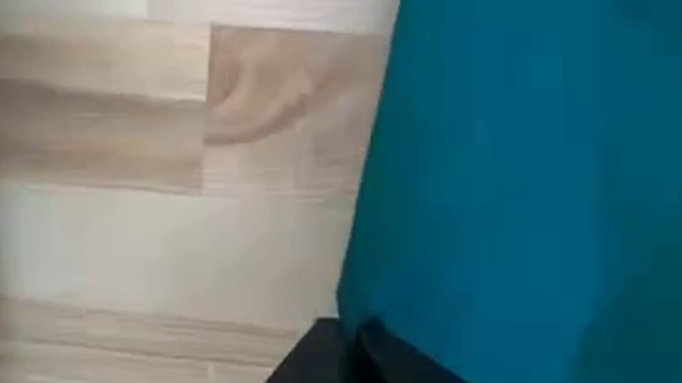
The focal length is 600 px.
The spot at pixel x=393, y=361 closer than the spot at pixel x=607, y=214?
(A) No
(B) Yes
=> (B) Yes
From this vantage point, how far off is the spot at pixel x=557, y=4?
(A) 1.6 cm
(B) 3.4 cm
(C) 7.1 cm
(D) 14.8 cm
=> (D) 14.8 cm
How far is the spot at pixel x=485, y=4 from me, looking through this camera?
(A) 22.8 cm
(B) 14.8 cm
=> (B) 14.8 cm
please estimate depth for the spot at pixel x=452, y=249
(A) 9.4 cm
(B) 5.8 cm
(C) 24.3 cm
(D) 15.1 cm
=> (D) 15.1 cm
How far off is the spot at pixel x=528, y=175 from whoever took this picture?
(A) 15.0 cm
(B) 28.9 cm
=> (A) 15.0 cm
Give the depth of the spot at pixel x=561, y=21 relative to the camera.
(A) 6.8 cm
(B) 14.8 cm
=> (B) 14.8 cm
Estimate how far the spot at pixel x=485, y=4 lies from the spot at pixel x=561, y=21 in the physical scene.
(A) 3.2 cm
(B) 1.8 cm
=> (B) 1.8 cm
